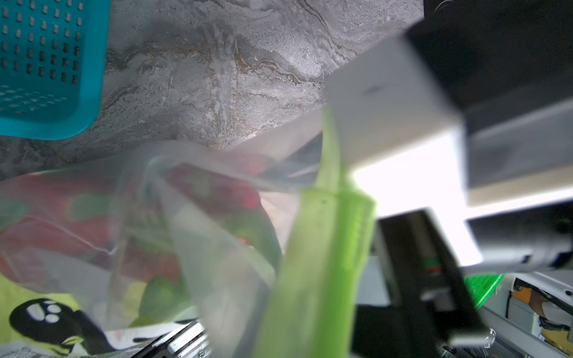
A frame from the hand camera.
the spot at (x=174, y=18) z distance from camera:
10.6 inches
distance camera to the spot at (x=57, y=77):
9.0 inches
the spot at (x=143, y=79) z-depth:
10.4 inches
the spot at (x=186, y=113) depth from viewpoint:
11.6 inches
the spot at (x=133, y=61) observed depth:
10.1 inches
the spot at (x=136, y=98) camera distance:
10.4 inches
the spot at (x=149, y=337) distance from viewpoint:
9.9 inches
